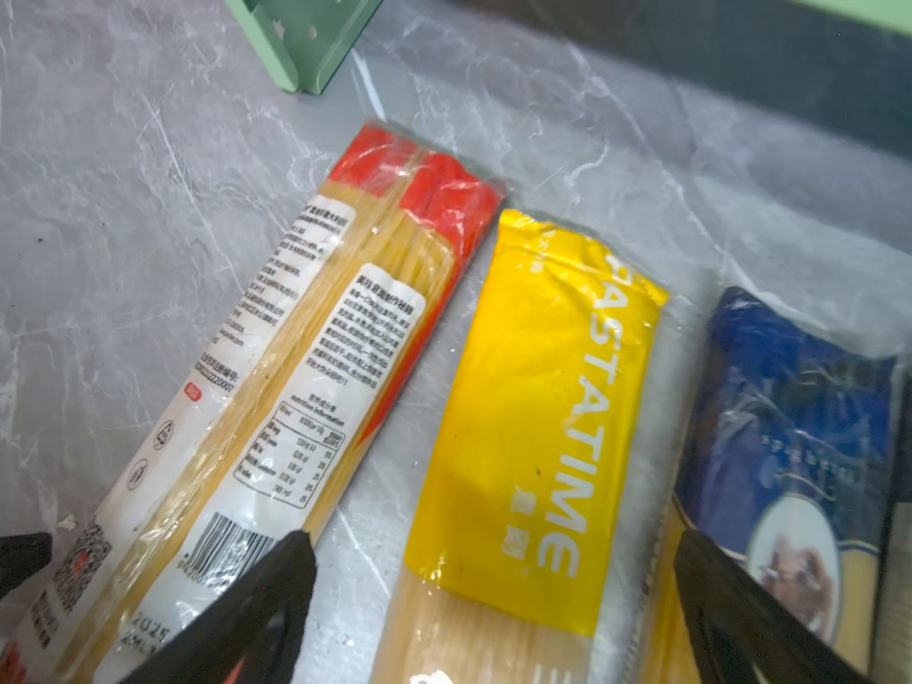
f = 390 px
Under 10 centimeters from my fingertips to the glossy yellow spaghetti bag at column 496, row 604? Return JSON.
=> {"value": true}
